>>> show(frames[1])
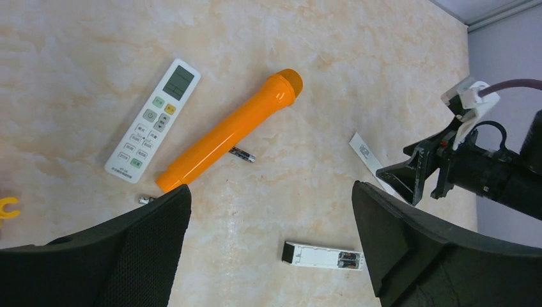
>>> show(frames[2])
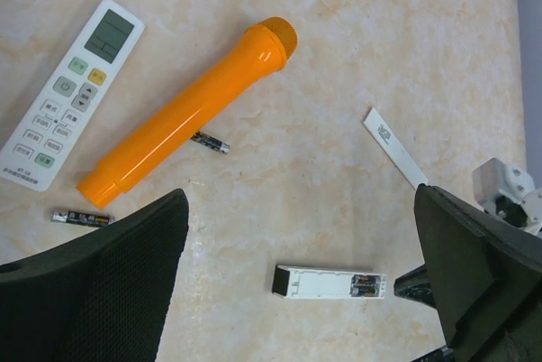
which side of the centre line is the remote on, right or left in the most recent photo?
left

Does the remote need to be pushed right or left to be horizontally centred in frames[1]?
right

